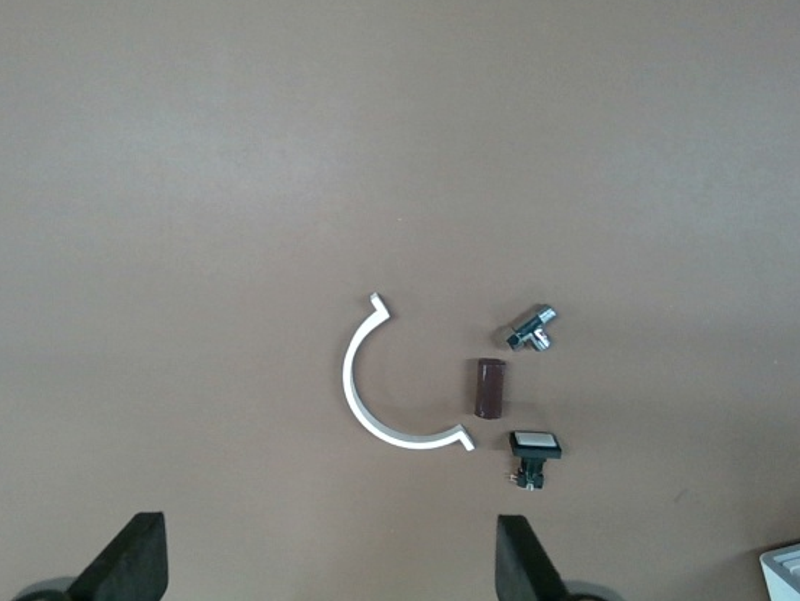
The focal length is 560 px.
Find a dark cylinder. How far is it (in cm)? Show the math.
Pixel: (488, 404)
Edges: (487, 417), (492, 358)
Size in pixels = √((492 - 487)² + (417 - 358)²) = 59 px
Physical size ≈ 6.4 cm
Distance = focal length · physical size / size in pixels = 560 · 6.4 / 59 = 60.7 cm
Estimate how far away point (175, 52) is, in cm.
57.9
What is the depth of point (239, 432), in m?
0.656
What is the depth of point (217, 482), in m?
0.671
